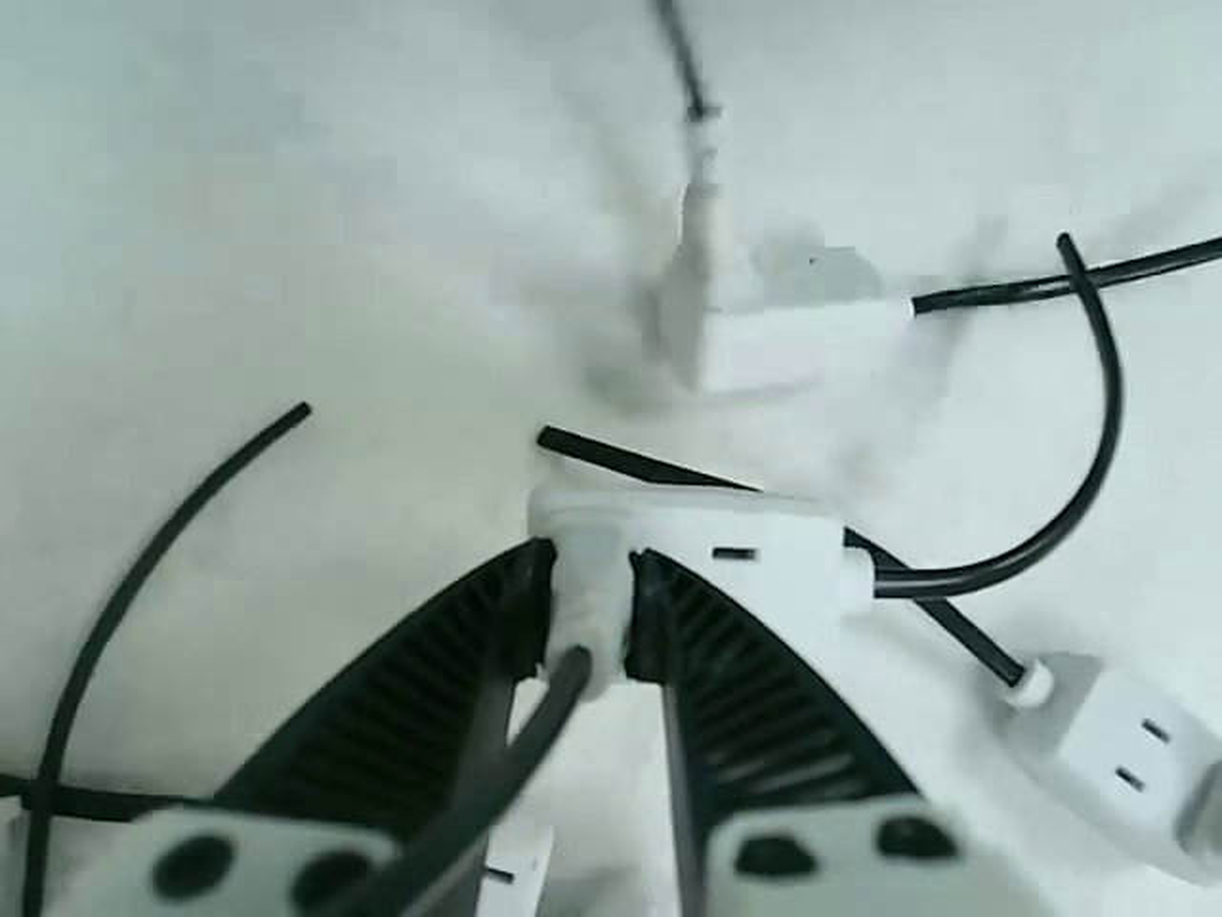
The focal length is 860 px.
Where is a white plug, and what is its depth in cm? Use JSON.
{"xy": [1104, 744], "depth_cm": 18.9}
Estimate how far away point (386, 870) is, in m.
0.07
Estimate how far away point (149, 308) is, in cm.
19.4
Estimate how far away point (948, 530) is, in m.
0.21
